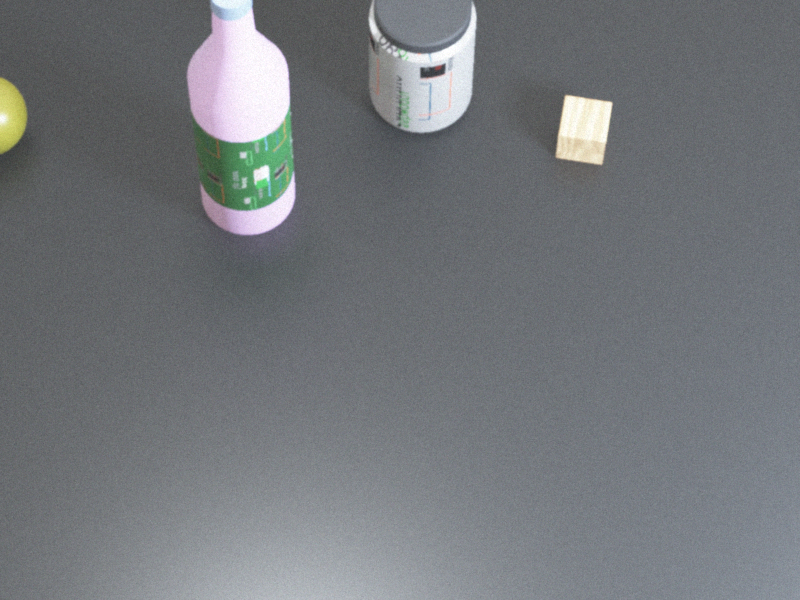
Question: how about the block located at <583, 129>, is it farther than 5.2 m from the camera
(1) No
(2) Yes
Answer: 1

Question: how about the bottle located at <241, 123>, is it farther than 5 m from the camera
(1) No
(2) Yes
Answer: 1

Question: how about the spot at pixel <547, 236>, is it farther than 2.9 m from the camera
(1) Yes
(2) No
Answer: 2

